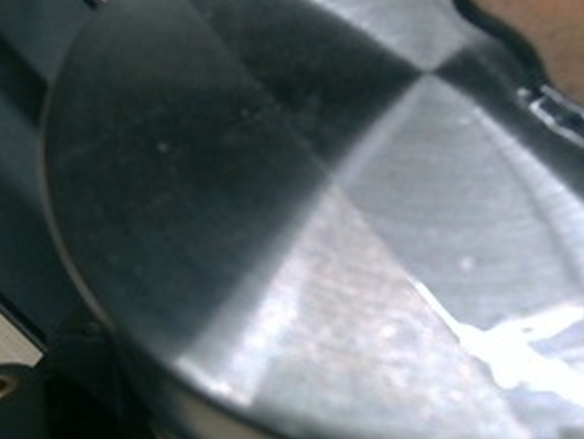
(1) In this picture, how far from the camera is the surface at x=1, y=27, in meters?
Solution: That's 0.429 m.
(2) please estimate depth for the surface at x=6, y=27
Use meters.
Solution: It's roughly 0.430 m from the lens.
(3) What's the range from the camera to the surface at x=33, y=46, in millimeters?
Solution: About 432 mm.
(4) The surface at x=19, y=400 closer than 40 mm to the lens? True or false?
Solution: false
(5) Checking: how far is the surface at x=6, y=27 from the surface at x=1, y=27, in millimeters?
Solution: Estimated: 4 mm.
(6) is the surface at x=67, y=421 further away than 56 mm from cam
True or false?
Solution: true
